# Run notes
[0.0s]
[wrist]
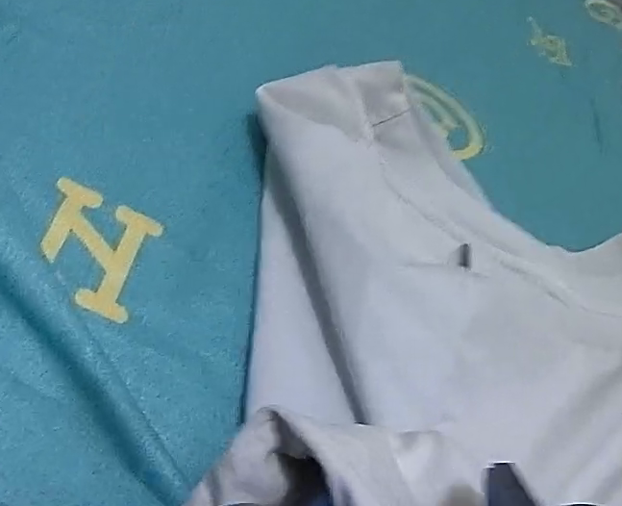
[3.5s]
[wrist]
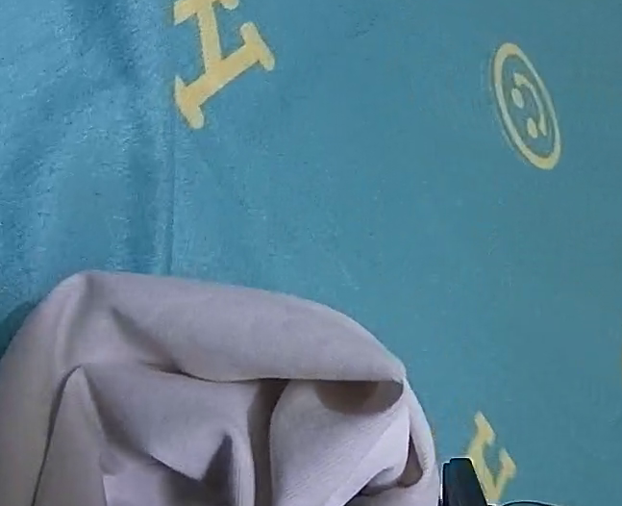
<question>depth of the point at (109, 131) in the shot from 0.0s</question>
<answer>11.0 inches</answer>
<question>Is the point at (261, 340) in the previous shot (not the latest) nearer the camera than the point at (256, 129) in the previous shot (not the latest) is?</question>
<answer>yes</answer>
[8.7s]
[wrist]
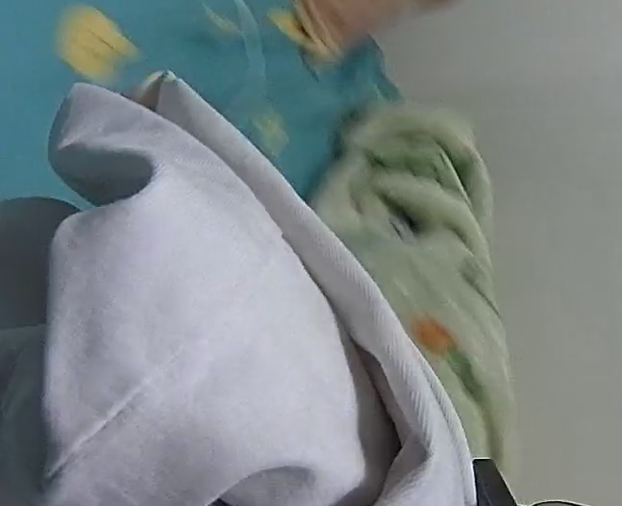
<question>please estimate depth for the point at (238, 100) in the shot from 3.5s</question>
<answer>9.4 inches</answer>
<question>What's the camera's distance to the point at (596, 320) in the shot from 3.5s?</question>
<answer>16.2 inches</answer>
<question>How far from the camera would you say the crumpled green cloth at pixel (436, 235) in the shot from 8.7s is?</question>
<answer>32.8 inches</answer>
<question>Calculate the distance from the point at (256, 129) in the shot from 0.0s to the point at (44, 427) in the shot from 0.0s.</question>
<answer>6.9 inches</answer>
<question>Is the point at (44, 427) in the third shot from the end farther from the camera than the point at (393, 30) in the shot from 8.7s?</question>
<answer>no</answer>
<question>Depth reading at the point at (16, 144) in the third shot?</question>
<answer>18.9 inches</answer>
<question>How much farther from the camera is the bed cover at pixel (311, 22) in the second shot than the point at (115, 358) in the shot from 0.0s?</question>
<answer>1.9 inches</answer>
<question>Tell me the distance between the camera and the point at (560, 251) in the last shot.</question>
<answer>46.1 inches</answer>
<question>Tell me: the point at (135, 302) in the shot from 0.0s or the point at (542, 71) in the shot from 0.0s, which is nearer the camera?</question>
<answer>the point at (135, 302) in the shot from 0.0s</answer>
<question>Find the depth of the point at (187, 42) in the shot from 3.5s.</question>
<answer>8.9 inches</answer>
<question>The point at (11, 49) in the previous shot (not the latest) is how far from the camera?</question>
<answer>6.6 inches</answer>
